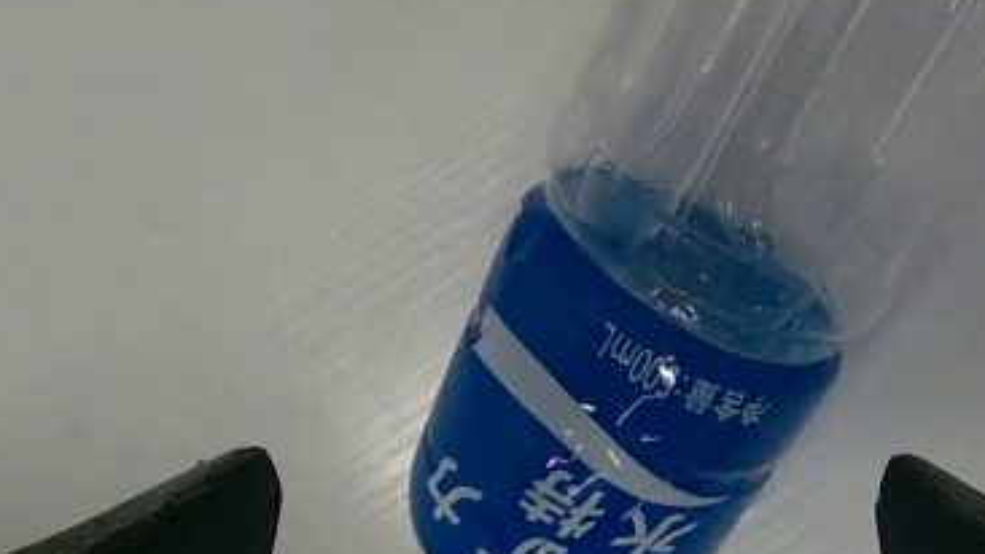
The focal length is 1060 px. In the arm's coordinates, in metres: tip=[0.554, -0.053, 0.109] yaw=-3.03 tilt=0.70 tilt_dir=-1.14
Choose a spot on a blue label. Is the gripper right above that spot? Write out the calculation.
Blue label: at (598, 447)
Going straight down, the gripper lands at: (616, 433)
Offset right in the image ≈ -0.003 m
Offset up in the image ≈ -0.003 m
Image right, in the arm's axes = (cos(yaw), sin(yaw)) = (cos(-3.03), sin(-3.03)) = (-0.994, -0.111)
Image up, in the arm's axes = (-sin(yaw), cos(yaw)) = (0.111, -0.994)
Move = offset right * image right + offset up * image up = -0.003 * (-0.994, -0.111) + (-0.003) * (0.111, -0.994) = (0.003, 0.003) m
Goal = tip + move = (0.554, -0.053) + (0.003, 0.003) = (0.557, -0.050) m
Distance to move = sqrt(0.003^2 + 0.003^2) = 0.004 m
Lined up (within 0.02 m)? 0.004 < 0.02, so yes
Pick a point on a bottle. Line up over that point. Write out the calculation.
Bottle: at (760, 149)
Going straight down, the gripper lands at: (616, 433)
Offset right in the image ≈ 0.014 m
Offset up in the image ≈ 0.044 m
Image right, in the arm's axes = (cos(yaw), sin(yaw)) = (cos(-3.03), sin(-3.03)) = (-0.994, -0.111)
Image up, in the arm's axes = (-sin(yaw), cos(yaw)) = (0.111, -0.994)
Move = offset right * image right + offset up * image up = 0.014 * (-0.994, -0.111) + 0.044 * (0.111, -0.994) = (-0.009, -0.045) m
Goal = tip + move = (0.554, -0.053) + (-0.009, -0.045) = (0.545, -0.098) m
Distance to move = sqrt((-0.009)^2 + (-0.045)^2) = 0.046 m
Already lined up (within 0.02 m)? 0.046 >= 0.02, so no
